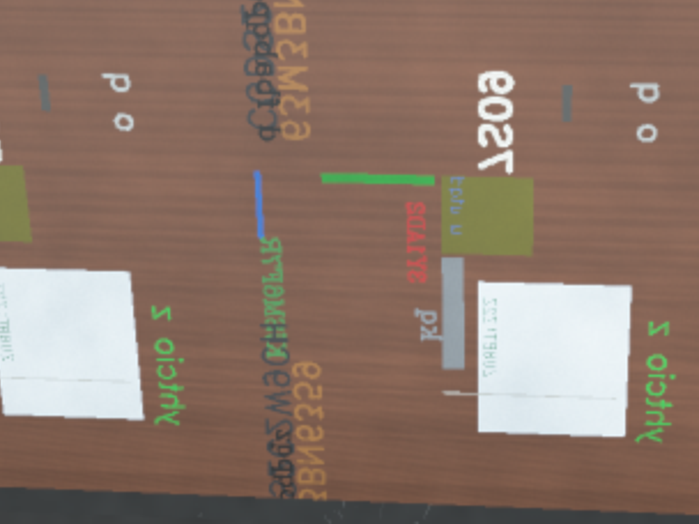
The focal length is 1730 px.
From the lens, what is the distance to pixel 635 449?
0.501 metres

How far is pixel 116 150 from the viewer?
0.479 m

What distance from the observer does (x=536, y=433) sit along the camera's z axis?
0.503 meters

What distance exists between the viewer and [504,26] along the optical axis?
44.9 cm

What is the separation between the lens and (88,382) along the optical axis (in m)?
0.514

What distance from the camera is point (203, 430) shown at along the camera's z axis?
517 mm
